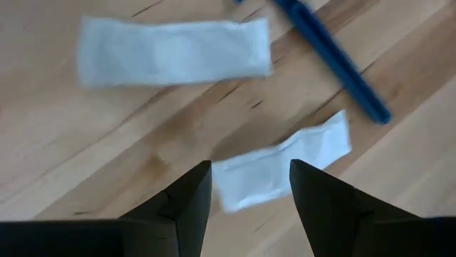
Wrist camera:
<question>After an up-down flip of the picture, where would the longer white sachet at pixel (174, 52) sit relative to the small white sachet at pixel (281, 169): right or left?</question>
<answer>left</answer>
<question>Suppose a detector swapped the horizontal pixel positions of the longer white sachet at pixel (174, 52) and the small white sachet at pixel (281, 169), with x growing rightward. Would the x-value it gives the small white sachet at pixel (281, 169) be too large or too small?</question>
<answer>too small</answer>
